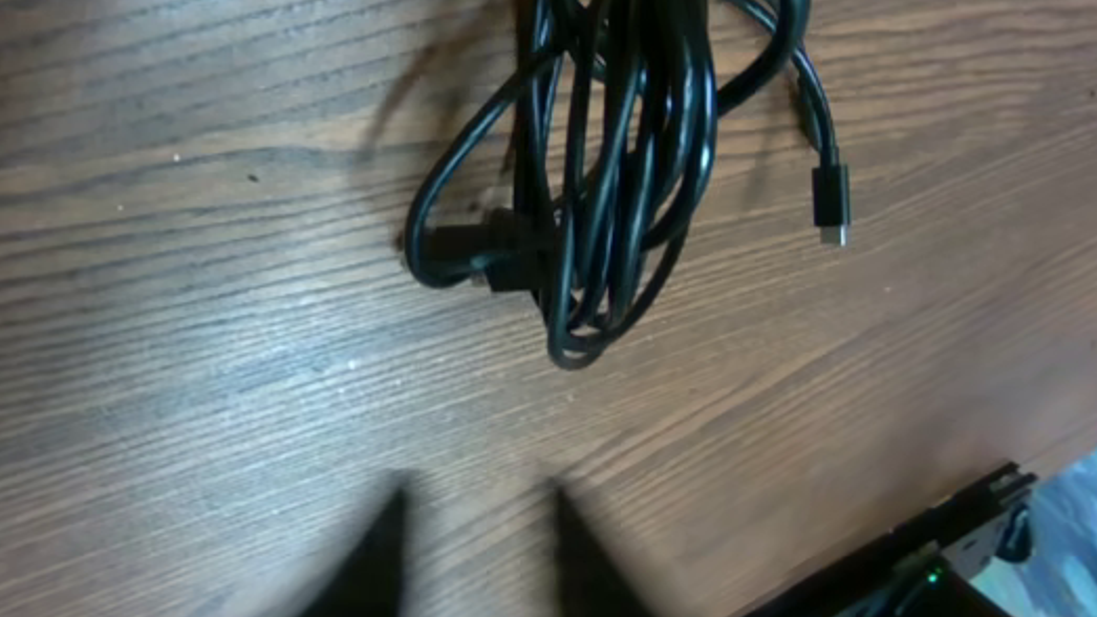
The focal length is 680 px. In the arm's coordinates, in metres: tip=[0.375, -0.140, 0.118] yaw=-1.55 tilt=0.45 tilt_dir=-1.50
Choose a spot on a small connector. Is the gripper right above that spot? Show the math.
Small connector: pixel (829, 175)
Spot straight below the gripper: (296, 214)
Offset right in the image ≈ 0.193 m
Offset up in the image ≈ -0.005 m (measured in the arm's xy plane; from this camera angle, the point appears above the landing spot)
Image right, in the arm's axes = (cos(yaw), sin(yaw)) = (cos(-1.55), sin(-1.55)) = (0.021, -1.000)
Image up, in the arm's axes = (-sin(yaw), cos(yaw)) = (1.000, 0.021)
Move = offset right · image right + offset up · image up = 0.193 · (0.021, -1.000) + (-0.005) · (1.000, 0.021) = (-0.001, -0.193) m
New position = tip + move = (0.375, -0.140) + (-0.001, -0.193) = (0.374, -0.333) m
Distance to move = √((-0.001)² + (-0.193)²) = 0.193 m
Lined up (within 0.02 m)? 0.193 ≥ 0.02, so no
